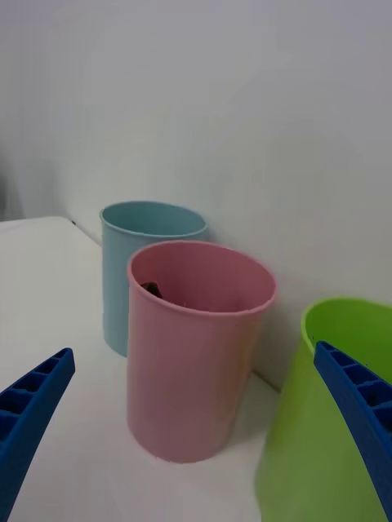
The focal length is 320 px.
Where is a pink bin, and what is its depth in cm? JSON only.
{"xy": [189, 364], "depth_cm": 31.2}
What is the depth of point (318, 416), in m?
0.255
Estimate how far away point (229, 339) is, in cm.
30.0
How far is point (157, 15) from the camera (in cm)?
53.5
